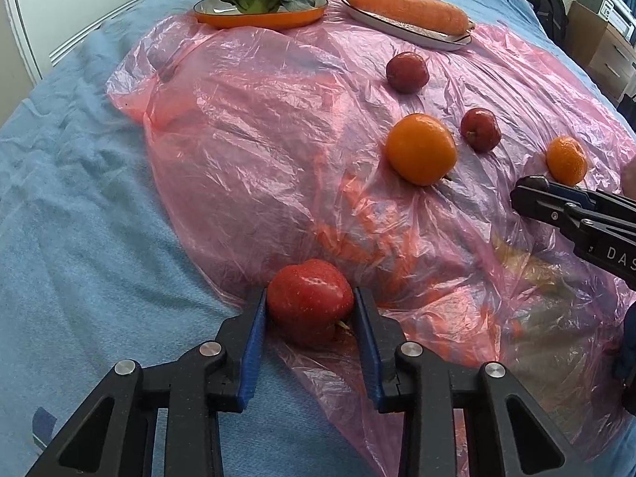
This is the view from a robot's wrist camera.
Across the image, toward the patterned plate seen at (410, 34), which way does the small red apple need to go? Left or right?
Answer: right
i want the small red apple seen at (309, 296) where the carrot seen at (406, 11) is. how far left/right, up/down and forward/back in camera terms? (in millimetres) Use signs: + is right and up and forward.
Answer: [+123, +290, +176]
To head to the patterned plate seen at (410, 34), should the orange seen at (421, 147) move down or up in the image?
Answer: up
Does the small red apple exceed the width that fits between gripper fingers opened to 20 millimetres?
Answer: yep
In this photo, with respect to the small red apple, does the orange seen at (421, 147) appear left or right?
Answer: right
